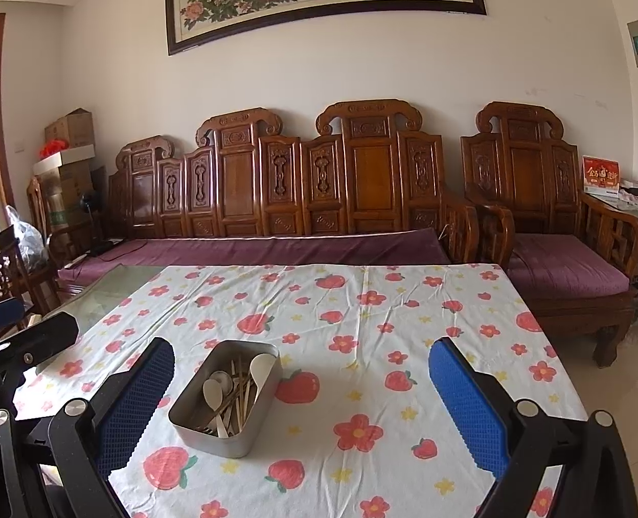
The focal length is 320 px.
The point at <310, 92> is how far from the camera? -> 1.450 metres
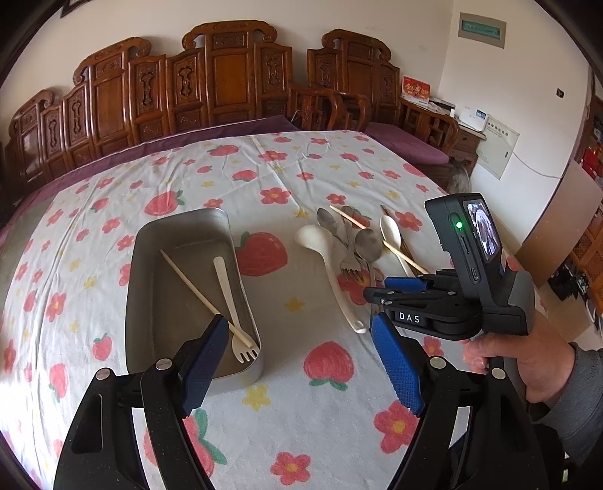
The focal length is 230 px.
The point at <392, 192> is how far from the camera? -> 0.452 metres
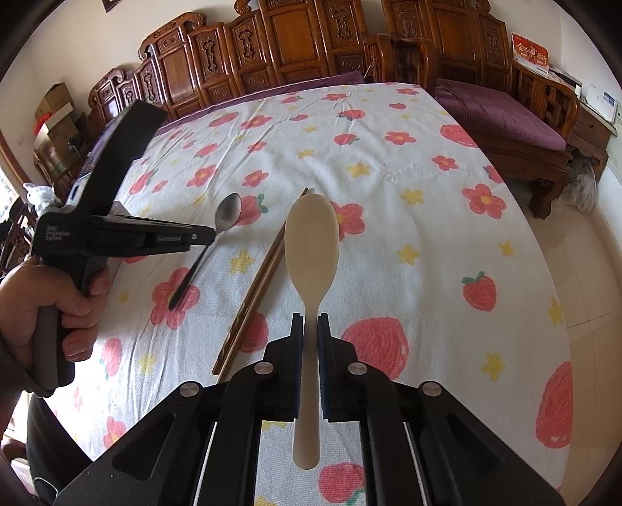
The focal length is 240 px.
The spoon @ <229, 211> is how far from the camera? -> 0.259 metres
